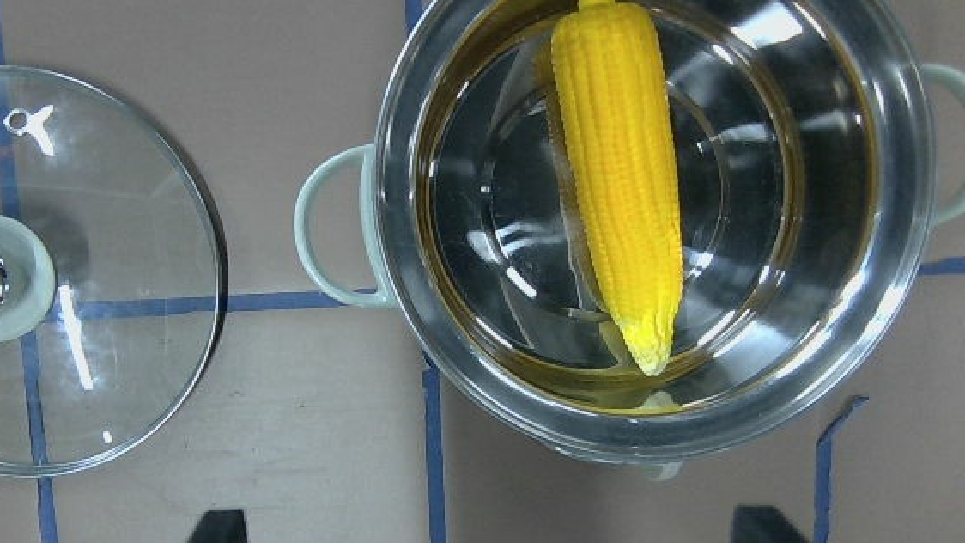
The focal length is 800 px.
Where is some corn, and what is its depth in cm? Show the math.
Location: (608, 64)
Opposite edges: (576, 189), (676, 173)
Size in the image = √((676 - 576)² + (189 - 173)²) = 101 px
Real size ≈ 4.7 cm
Depth = focal length · real size / size in the image = 800 · 4.7 / 101 = 37.2 cm
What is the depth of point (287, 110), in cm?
46.0
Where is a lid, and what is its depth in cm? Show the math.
Location: (47, 256)
Opposite edges: (45, 71), (45, 475)
Size in the image = 475 - 71 = 404 px
Real size ≈ 23.6 cm
Depth = focal length · real size / size in the image = 800 · 23.6 / 404 = 46.7 cm
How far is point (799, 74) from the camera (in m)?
0.371
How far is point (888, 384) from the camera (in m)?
0.486
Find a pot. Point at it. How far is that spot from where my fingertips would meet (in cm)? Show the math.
Where the fingertips would meet: at (487, 531), depth ≈ 15.9 cm
Pot: at (795, 76), depth ≈ 37.4 cm
Ahead = object depth - fingertip depth = 37.4 - 15.9 = 21.5 cm
Right of the fingertips ≈ 15.9 cm
Down from the fingertips ≈ -16.0 cm
Distance = √(ahead² + right² + down²) = √(21.5² + 15.9² + (-16.0)²) = 31.2 cm
